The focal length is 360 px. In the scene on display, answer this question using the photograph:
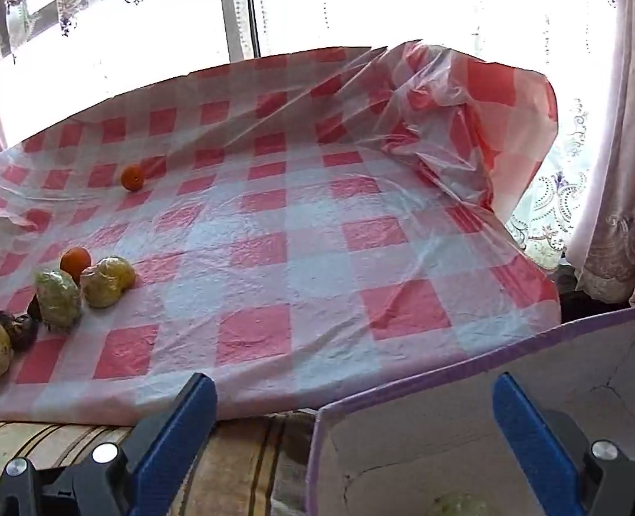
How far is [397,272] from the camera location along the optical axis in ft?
0.967

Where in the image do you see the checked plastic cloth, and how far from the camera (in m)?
(298, 245), 0.350 m

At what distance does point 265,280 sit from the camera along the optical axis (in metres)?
0.312

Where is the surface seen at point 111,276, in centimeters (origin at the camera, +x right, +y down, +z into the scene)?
(-20.2, 1.6, 31.5)

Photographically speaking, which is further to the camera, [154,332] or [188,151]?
[188,151]

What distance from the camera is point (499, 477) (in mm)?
229

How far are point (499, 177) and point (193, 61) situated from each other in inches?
28.06

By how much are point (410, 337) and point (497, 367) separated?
0.208 ft

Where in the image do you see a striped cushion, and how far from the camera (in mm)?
(233,486), 171 mm

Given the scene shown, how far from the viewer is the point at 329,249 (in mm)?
336

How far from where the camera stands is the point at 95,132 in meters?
0.632

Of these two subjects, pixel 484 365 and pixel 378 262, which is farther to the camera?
pixel 378 262

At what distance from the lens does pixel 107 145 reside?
63.2cm

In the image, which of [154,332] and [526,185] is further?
[526,185]

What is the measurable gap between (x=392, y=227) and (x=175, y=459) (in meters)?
0.309

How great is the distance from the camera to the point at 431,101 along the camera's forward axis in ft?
1.256

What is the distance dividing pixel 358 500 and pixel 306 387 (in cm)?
11.7

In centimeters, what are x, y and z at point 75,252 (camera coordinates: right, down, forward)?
(-28.3, -1.1, 35.6)

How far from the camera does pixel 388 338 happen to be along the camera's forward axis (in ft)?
0.787
